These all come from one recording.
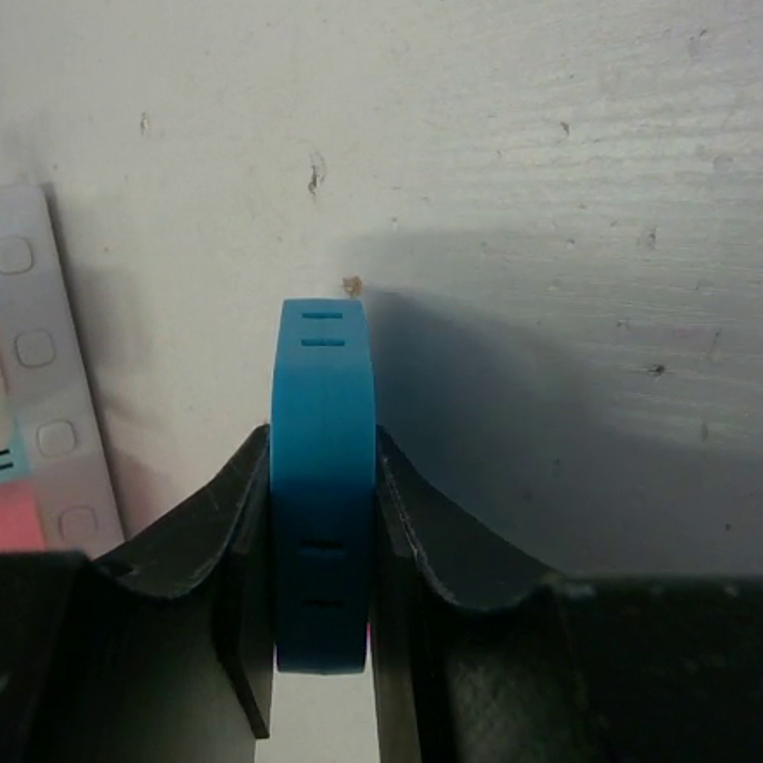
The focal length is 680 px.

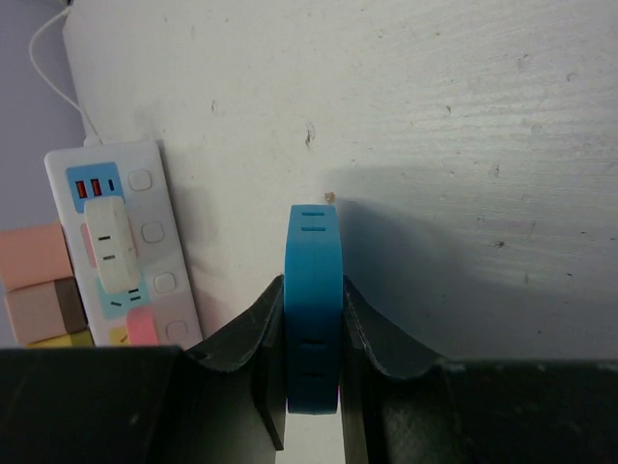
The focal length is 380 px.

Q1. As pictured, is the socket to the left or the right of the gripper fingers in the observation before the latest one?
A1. Left

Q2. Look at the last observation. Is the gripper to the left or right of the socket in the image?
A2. Right

